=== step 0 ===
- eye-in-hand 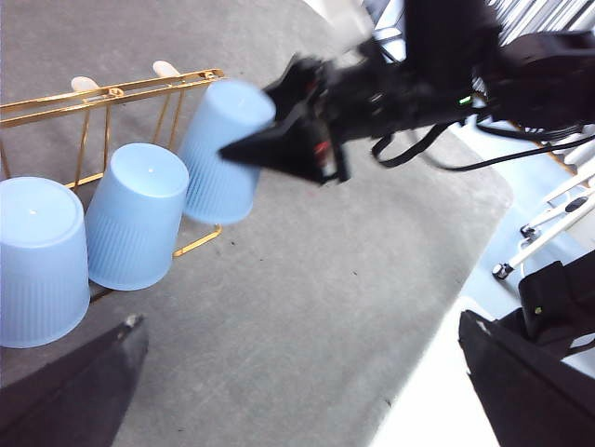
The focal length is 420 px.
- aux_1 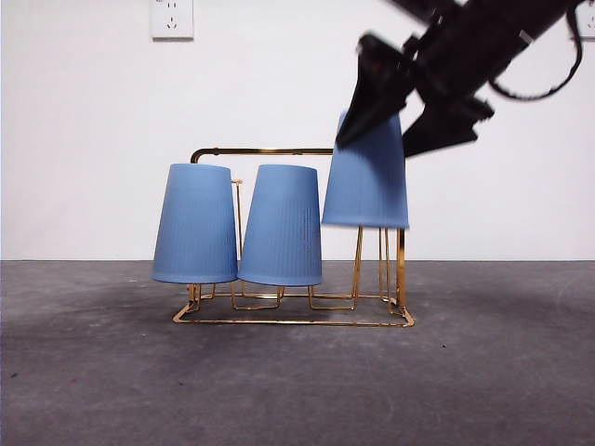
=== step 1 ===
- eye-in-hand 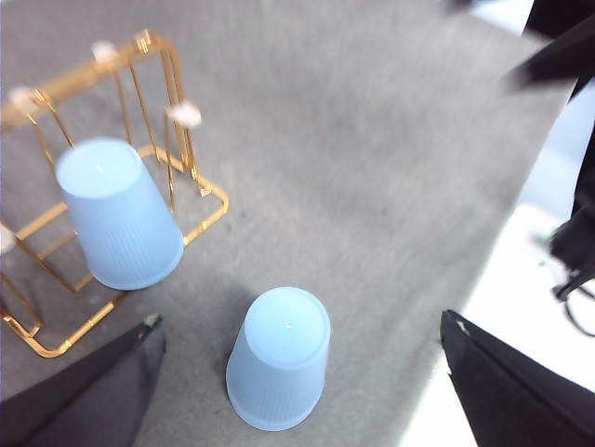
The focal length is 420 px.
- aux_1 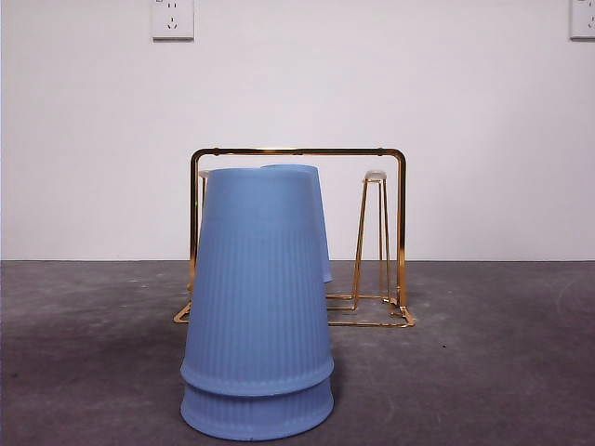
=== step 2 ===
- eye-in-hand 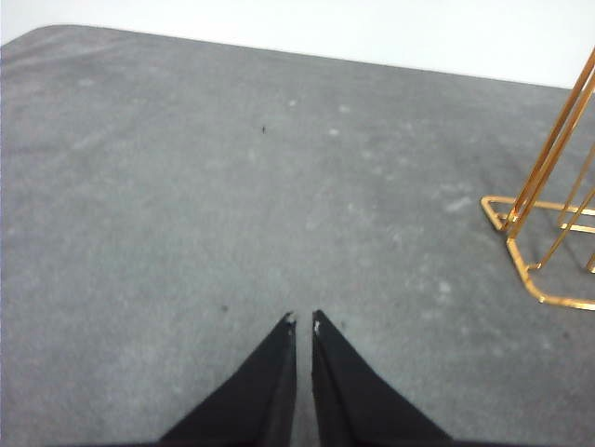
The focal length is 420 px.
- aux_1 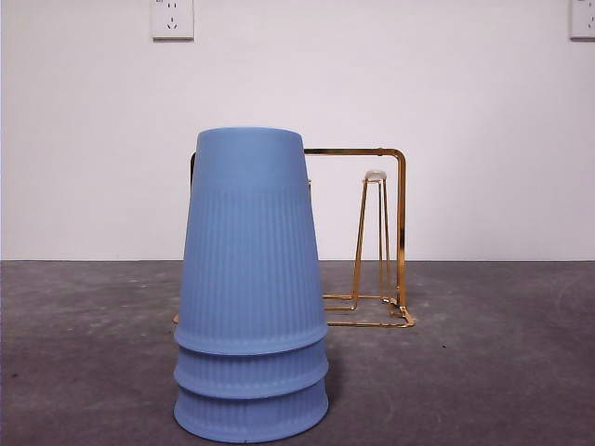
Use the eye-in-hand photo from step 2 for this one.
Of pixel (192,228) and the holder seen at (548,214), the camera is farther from the holder seen at (548,214).
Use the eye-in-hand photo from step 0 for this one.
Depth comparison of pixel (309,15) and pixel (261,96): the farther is pixel (309,15).
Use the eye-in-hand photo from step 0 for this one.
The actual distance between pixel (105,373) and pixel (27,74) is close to 549mm.
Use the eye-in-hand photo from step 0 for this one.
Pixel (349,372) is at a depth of 459mm.
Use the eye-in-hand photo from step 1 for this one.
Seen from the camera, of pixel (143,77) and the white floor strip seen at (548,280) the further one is pixel (143,77).
